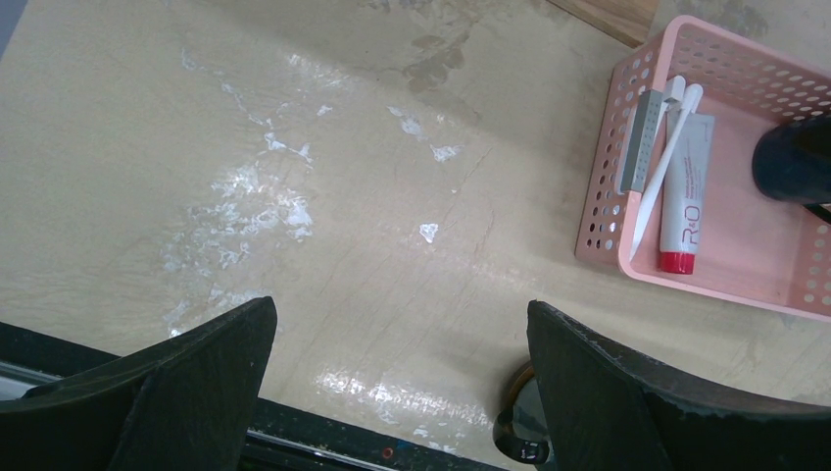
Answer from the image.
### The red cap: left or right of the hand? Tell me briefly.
The red cap lies to the gripper's right.

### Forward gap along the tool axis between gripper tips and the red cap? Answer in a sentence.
Only counting the approach direction, the red cap is forward of the fingertip plane by 167 mm.

